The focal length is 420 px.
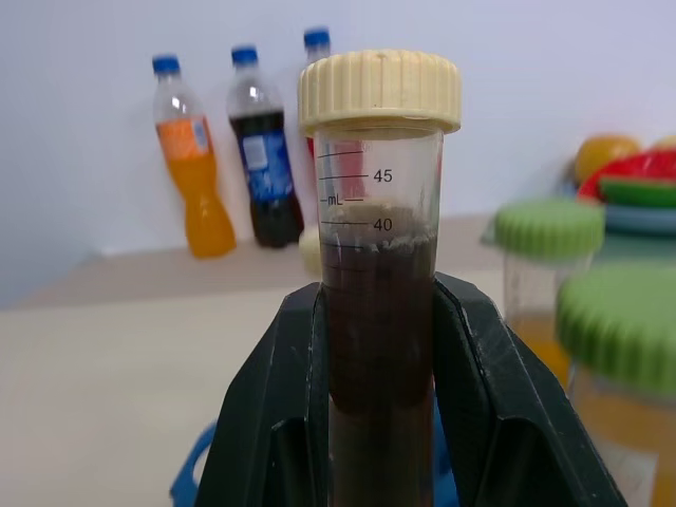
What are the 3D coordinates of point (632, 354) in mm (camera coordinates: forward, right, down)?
(77, 54, 18)

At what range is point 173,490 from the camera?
0.139 metres

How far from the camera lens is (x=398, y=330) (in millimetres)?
84

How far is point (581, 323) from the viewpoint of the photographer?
0.085 metres

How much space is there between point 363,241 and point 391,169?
0.57 inches

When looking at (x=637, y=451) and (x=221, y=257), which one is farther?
(x=221, y=257)

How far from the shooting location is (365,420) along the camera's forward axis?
88mm

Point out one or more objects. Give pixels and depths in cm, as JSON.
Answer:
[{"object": "maroon tube", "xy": [378, 316], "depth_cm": 8.3}]

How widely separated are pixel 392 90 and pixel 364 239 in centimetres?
2.7

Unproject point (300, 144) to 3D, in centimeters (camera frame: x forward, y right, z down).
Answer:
(54.2, -4.9, -14.3)

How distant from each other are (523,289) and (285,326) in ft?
0.338

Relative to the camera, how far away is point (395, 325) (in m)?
0.083

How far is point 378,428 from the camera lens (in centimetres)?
8.8

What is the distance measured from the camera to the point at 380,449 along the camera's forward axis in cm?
8.9

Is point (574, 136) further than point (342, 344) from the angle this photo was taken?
Yes

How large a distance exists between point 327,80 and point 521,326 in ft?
0.394

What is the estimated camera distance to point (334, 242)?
85mm
